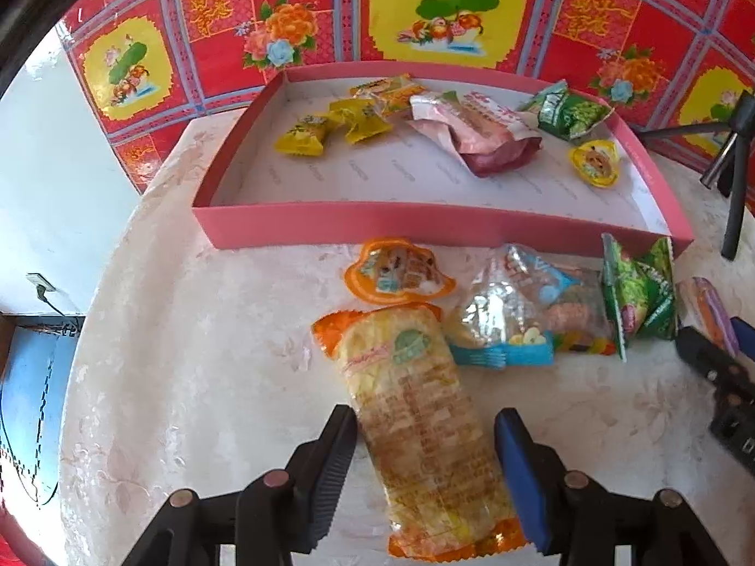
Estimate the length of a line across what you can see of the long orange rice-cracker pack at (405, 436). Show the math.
Actual size ≈ 3.8 cm
Edges: (367, 449), (477, 414)
Size in the image = √((477 - 367)² + (449 - 414)²) = 115 px
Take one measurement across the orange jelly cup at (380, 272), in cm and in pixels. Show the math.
Actual size ≈ 4.1 cm
Edges: (343, 274), (441, 271)
Size in the image = √((441 - 343)² + (274 - 271)²) = 98 px
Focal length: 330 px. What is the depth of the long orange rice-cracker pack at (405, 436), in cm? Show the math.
Depth = focal length × actual size / size in the image = 330 × 3.8 / 115 = 10.9 cm
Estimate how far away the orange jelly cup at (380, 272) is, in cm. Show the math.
Depth = focal length × actual size / size in the image = 330 × 4.1 / 98 = 13.8 cm
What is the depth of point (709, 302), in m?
0.149
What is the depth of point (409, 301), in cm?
13.0
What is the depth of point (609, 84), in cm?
20.2
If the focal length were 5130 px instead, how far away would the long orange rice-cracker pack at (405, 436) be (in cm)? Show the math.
Depth = focal length × actual size / size in the image = 5130 × 3.8 / 115 = 169.5 cm
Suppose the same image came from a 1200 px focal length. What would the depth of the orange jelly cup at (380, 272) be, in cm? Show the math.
Depth = focal length × actual size / size in the image = 1200 × 4.1 / 98 = 50.2 cm
